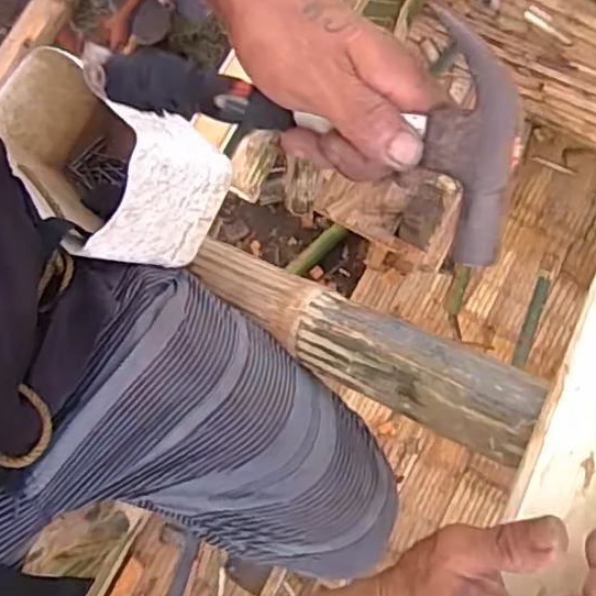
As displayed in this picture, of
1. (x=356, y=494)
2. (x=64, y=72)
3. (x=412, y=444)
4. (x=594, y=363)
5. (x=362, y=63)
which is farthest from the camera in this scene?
(x=412, y=444)

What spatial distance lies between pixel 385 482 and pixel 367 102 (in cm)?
36.9

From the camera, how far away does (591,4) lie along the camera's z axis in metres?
2.230

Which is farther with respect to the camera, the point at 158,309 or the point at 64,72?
the point at 64,72

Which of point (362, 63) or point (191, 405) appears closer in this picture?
point (362, 63)

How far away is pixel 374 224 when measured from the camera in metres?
2.175

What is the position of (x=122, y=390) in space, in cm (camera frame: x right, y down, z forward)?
(-13.0, 6.8, 51.8)

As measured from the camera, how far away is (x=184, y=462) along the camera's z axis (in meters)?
0.528

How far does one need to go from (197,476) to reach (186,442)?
0.029 meters

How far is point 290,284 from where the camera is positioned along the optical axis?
23.52 inches

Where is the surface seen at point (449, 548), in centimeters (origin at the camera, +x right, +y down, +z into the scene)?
(7.4, 12.2, 34.7)

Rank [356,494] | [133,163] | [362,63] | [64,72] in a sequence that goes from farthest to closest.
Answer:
[64,72]
[356,494]
[133,163]
[362,63]

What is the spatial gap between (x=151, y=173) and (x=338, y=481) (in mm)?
277

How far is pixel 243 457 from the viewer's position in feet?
1.734

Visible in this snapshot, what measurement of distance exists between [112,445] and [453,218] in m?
1.722

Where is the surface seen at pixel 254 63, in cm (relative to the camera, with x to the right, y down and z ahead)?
(-1.9, -10.5, 30.1)

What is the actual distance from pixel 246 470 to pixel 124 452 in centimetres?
9.1

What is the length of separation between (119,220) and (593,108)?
2112 mm

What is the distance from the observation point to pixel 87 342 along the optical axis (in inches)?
20.01

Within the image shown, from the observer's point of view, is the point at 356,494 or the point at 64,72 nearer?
the point at 356,494

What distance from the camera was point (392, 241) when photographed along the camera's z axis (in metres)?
2.183

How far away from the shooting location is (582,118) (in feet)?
7.226

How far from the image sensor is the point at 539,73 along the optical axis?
226.6cm
